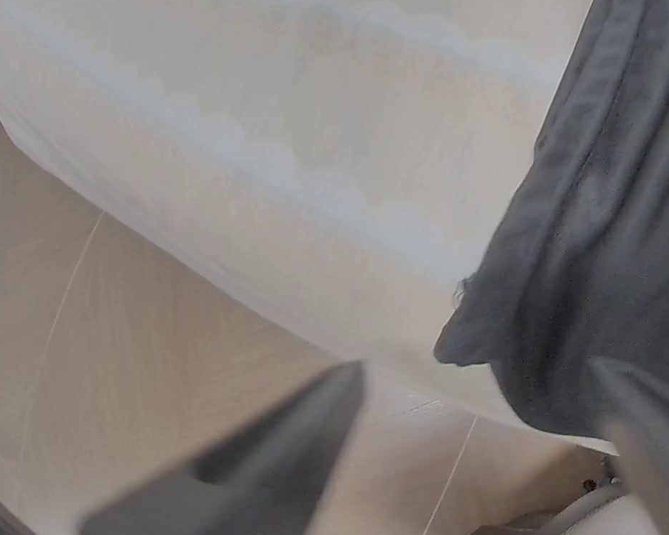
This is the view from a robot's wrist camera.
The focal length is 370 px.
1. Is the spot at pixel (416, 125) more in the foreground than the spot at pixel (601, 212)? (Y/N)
N
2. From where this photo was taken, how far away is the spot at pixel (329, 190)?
About 131mm
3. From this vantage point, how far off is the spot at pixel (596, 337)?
About 98mm
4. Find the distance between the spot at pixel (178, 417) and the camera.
About 631mm
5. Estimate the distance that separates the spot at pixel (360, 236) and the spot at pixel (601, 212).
About 79mm
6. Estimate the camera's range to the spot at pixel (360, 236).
About 126mm
